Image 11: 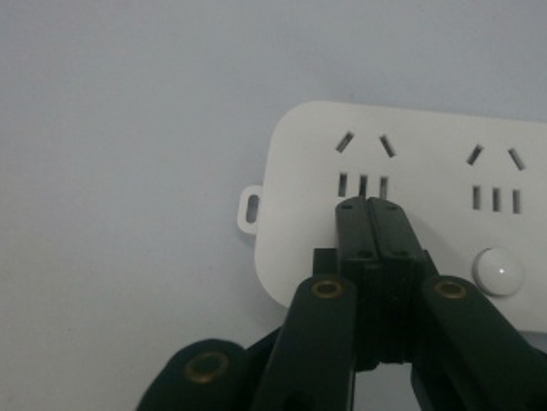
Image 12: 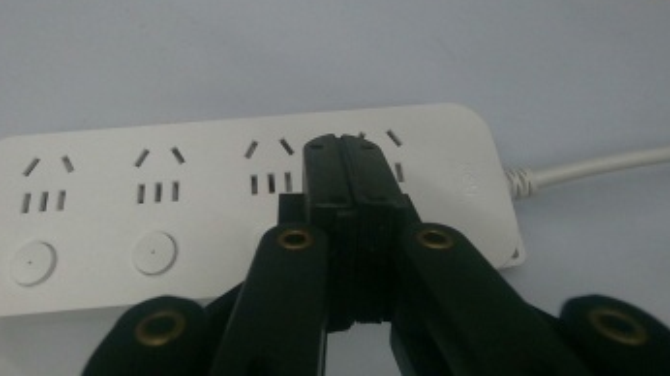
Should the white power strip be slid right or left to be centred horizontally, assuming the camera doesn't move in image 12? right
